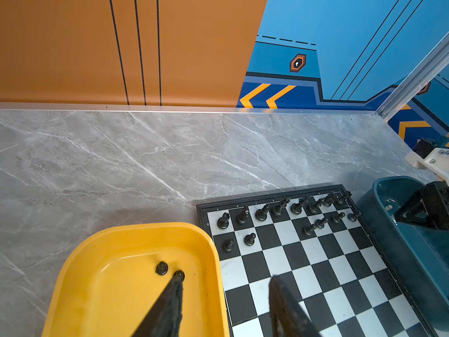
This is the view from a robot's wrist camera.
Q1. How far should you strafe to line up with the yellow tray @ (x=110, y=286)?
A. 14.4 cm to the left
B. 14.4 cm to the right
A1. A.

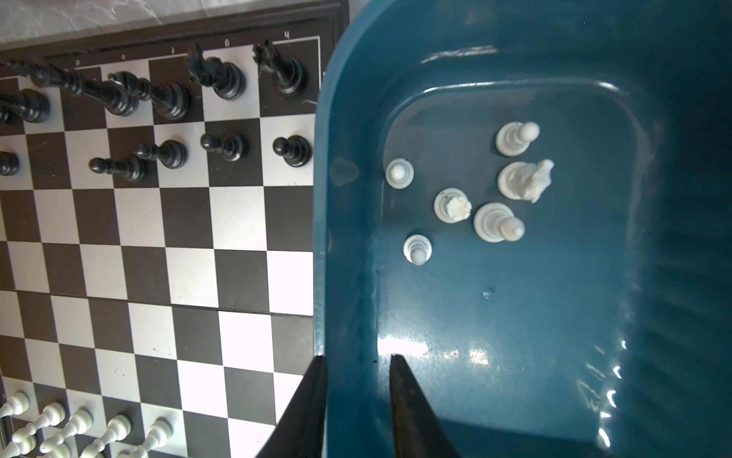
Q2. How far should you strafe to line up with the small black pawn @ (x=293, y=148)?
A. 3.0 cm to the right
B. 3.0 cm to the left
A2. B.

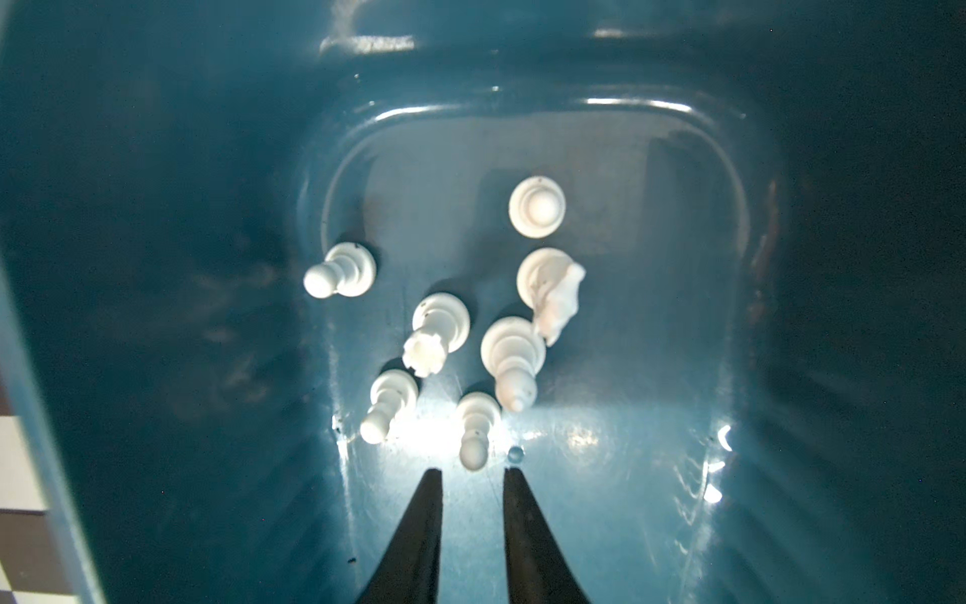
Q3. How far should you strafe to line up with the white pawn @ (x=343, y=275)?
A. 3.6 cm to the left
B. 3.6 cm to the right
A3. A.

